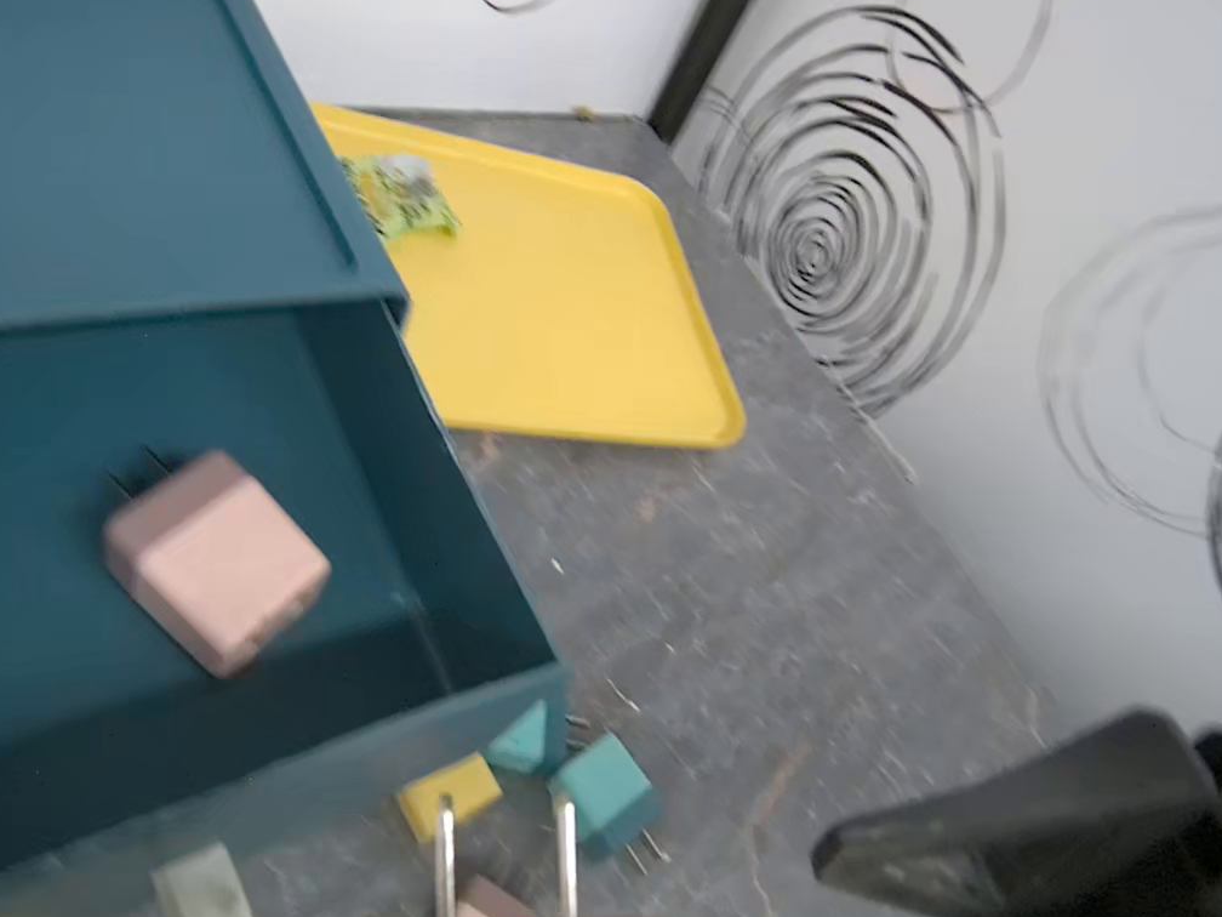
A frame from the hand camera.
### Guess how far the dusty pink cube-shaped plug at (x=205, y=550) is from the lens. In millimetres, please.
218 mm

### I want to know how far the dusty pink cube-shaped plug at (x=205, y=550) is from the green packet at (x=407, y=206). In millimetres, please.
433 mm

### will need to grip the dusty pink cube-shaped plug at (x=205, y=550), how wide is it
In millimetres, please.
49 mm

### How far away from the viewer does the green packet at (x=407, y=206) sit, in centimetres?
58.1 cm

